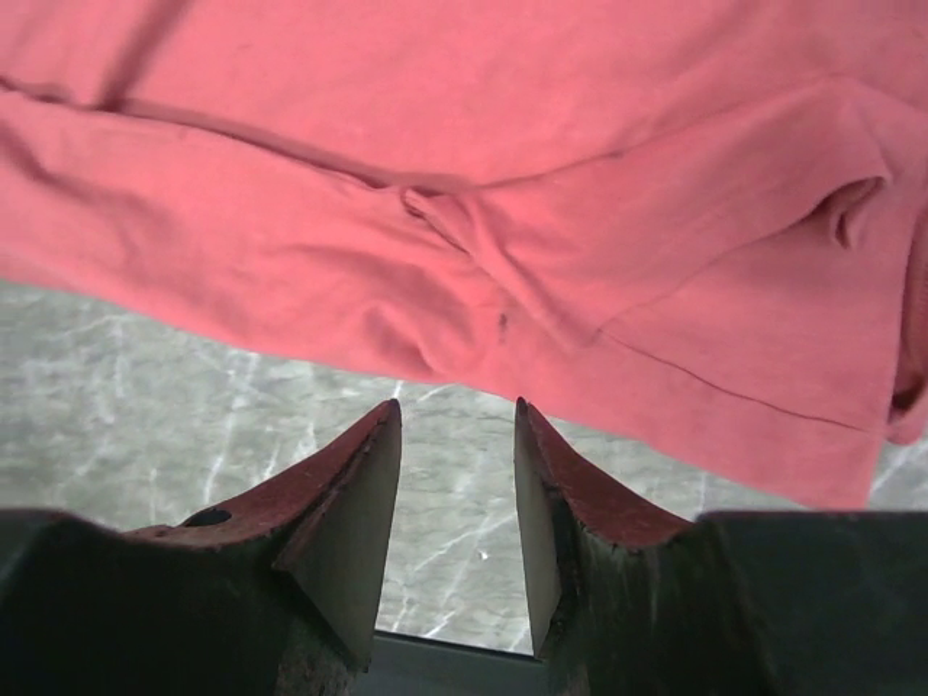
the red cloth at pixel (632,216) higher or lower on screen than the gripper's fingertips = higher
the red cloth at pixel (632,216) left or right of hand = right
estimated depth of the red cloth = 24 cm
